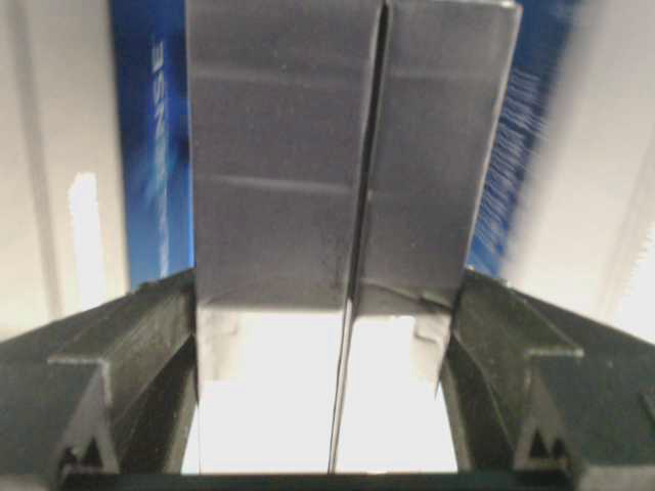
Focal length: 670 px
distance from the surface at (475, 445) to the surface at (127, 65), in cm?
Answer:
12.7
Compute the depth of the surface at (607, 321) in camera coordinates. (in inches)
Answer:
7.7
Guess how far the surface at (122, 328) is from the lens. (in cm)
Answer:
10.6
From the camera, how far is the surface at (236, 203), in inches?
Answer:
4.7
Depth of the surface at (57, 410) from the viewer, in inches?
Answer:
3.2
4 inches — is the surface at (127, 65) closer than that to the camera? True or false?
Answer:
False
